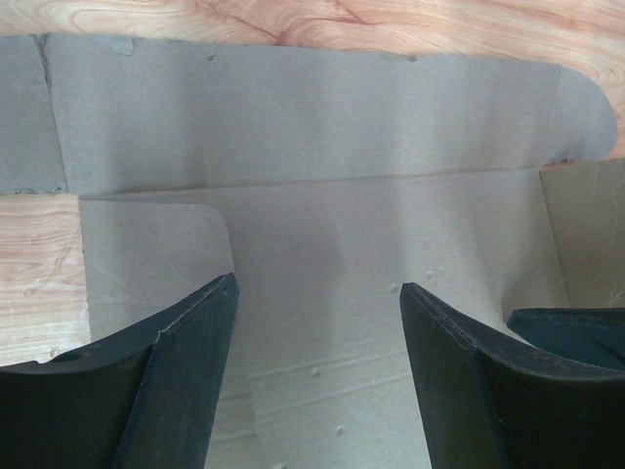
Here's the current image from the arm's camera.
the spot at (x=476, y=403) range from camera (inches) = 3.0
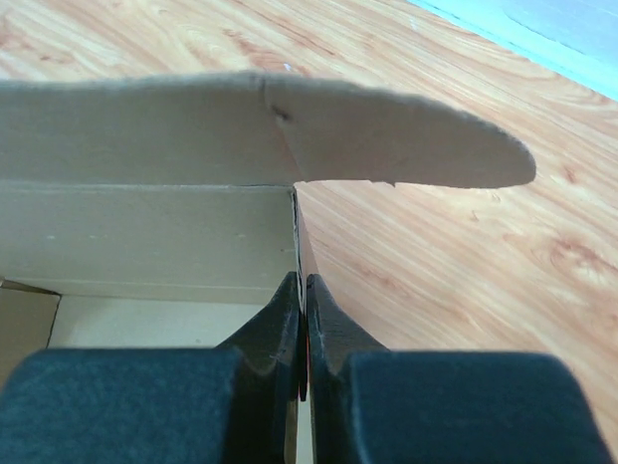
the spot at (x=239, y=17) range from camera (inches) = 16.5
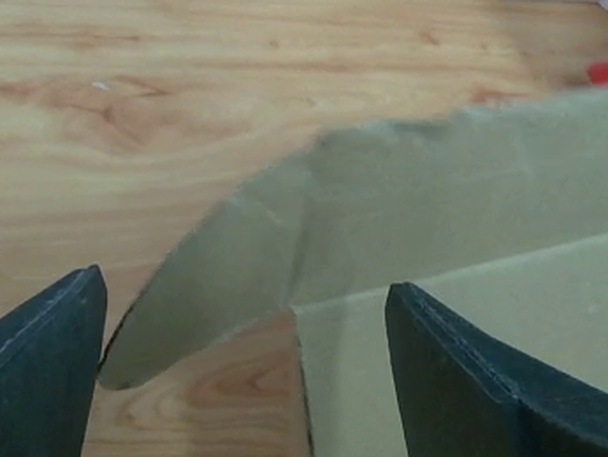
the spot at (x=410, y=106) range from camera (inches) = 20.8
